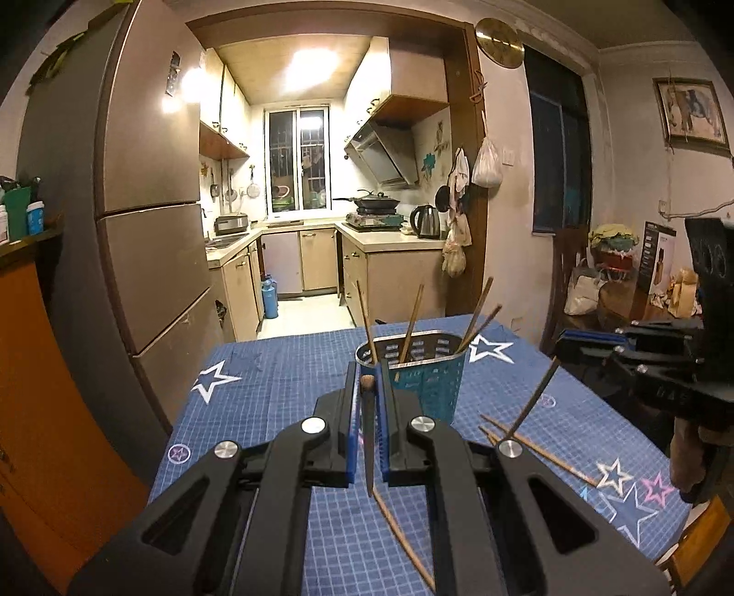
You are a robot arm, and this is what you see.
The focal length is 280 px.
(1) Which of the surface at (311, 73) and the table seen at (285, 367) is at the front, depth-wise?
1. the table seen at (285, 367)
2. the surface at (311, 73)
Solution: 1.
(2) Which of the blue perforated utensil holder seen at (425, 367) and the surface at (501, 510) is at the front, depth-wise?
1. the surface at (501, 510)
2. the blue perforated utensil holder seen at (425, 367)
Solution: 1.
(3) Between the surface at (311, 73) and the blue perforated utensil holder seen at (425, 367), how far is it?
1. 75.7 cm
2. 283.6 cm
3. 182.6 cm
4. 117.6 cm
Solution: 2.
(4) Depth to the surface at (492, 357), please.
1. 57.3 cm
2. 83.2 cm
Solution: 1.
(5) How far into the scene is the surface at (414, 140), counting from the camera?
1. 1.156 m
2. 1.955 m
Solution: 2.
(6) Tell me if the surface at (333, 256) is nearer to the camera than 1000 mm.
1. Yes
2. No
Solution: 2.
